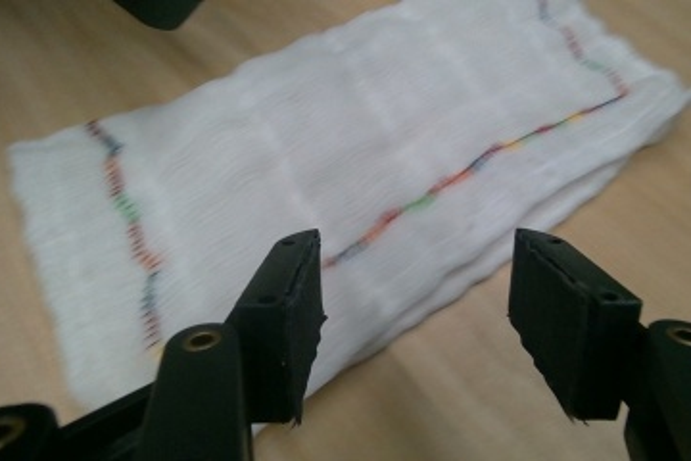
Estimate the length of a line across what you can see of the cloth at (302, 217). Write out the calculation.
Actual size ~ 28.9 cm
Edges: (52, 311), (676, 78)
Size in the image = sqrt((676 - 52)**2 + (311 - 78)**2) = 666 px
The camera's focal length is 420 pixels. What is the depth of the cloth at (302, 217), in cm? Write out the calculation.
Depth = focal length * actual size / size in the image = 420 * 28.9 / 666 = 18.2 cm
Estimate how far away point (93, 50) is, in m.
0.193
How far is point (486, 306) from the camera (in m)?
0.157
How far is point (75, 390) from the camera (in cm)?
12.8
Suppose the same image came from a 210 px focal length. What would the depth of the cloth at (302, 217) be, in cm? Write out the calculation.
Depth = focal length * actual size / size in the image = 210 * 28.9 / 666 = 9.1 cm
